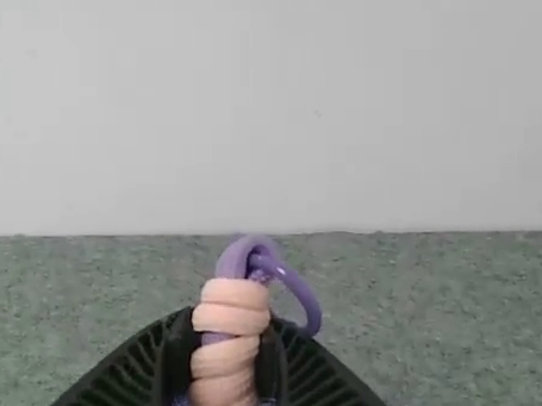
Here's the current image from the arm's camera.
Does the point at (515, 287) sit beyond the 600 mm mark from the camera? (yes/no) No.
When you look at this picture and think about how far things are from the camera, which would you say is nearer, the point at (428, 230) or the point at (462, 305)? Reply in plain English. Of the two, the point at (428, 230) and the point at (462, 305), the one nearest the camera is the point at (462, 305).
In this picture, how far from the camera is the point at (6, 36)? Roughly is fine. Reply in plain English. Measured from the camera, the point at (6, 36) is 418 mm away.
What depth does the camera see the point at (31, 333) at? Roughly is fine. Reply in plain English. The picture puts the point at (31, 333) at a depth of 412 mm.
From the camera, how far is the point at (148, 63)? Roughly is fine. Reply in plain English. In camera coordinates, the point at (148, 63) has a depth of 434 mm.
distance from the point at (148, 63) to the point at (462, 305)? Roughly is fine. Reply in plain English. Between the point at (148, 63) and the point at (462, 305), the distance is 323 mm.
